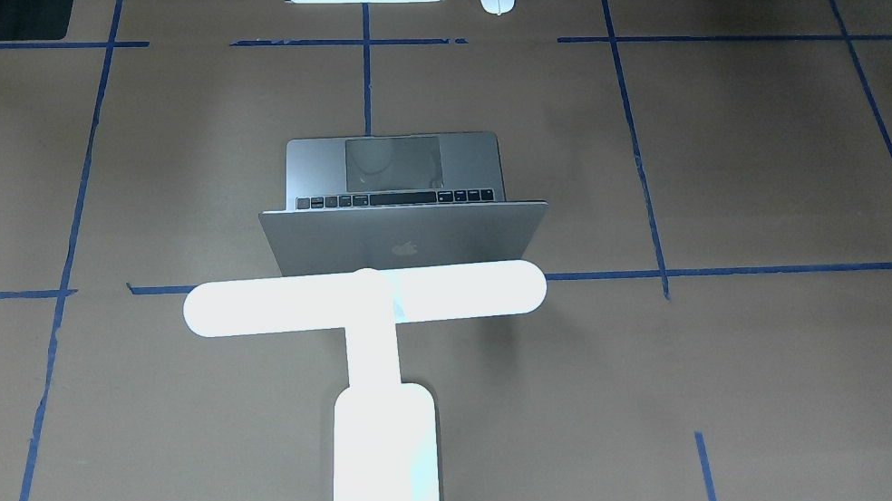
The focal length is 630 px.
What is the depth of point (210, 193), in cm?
88.4
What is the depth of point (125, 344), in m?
0.788
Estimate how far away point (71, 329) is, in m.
0.796
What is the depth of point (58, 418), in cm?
75.1
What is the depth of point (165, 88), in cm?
94.9
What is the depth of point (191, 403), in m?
0.766
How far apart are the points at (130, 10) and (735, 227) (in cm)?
98.3
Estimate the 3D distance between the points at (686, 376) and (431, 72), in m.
0.565
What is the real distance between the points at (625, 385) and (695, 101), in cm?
46.4
